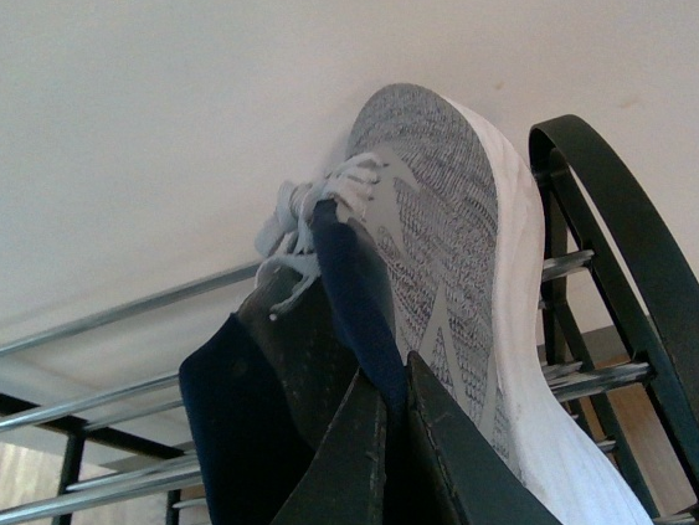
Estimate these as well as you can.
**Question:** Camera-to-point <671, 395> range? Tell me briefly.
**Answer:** About 15.9 cm from the camera.

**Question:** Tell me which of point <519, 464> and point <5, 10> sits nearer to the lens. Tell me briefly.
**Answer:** I'd say point <519, 464>.

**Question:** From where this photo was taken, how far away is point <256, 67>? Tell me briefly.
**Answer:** The camera is 25.5 cm from point <256, 67>.

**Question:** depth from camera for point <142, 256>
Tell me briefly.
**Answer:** Roughly 35.9 cm from the viewpoint.

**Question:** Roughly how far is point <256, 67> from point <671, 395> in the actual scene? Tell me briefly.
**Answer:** Somewhere around 23.1 cm.

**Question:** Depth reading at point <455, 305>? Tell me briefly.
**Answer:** Roughly 13.8 cm from the viewpoint.

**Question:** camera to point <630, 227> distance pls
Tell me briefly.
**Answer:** Approximately 17.4 cm.

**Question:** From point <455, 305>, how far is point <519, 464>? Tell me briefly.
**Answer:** The distance is about 4.3 cm.

